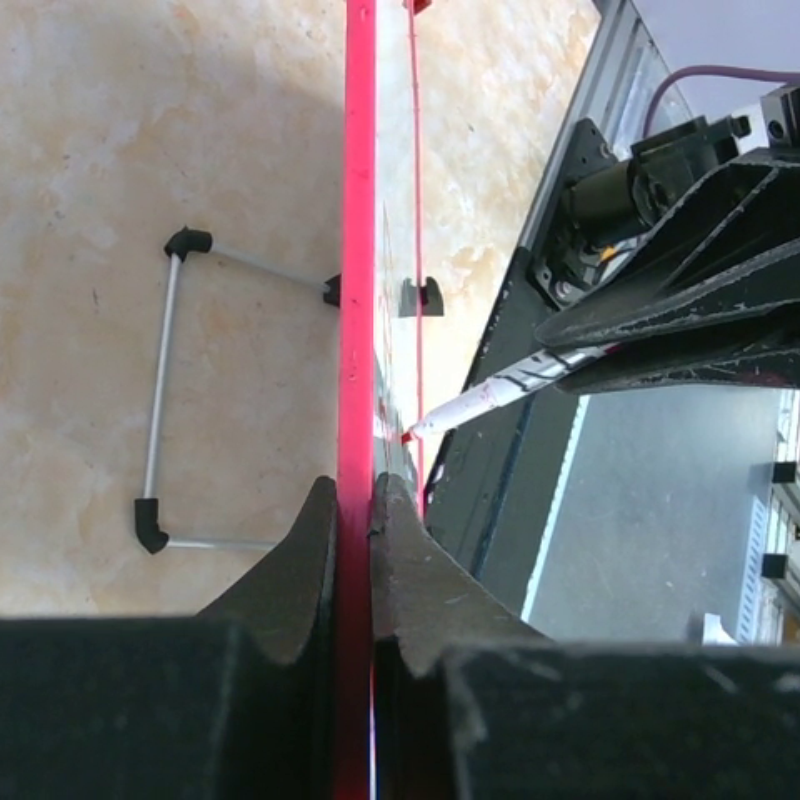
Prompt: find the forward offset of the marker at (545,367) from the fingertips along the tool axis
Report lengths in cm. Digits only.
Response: 6.8

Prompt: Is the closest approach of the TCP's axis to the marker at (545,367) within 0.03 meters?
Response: no

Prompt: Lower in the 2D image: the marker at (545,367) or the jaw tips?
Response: the jaw tips

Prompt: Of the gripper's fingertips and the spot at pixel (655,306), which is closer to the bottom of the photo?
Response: the gripper's fingertips

